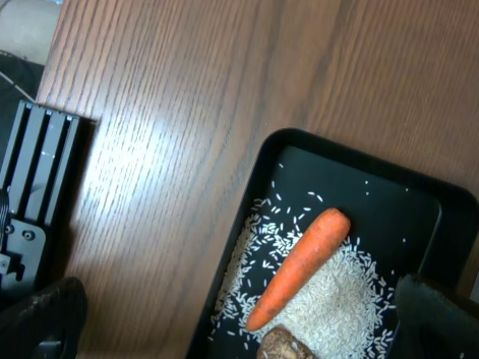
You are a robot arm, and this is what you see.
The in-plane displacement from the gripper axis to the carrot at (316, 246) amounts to 2.5 inches right and 4.1 inches down.
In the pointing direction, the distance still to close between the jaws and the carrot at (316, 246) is 6.1 inches.
